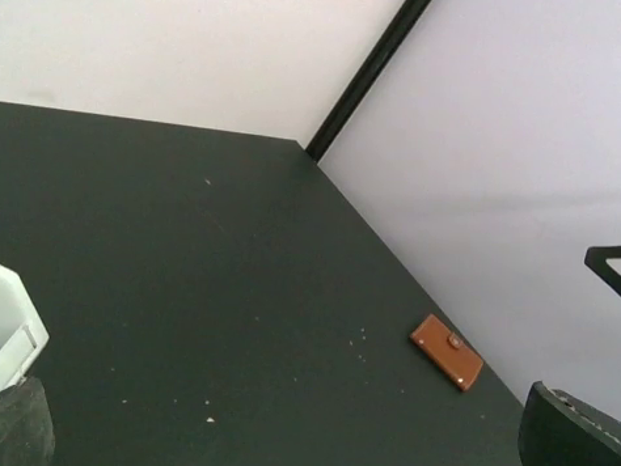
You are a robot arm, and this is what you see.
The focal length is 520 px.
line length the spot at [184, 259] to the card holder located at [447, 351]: 16 inches
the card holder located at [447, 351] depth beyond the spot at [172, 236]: 5 inches
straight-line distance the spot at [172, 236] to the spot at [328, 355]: 9 inches
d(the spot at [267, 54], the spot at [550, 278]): 23 inches
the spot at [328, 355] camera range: 24 inches
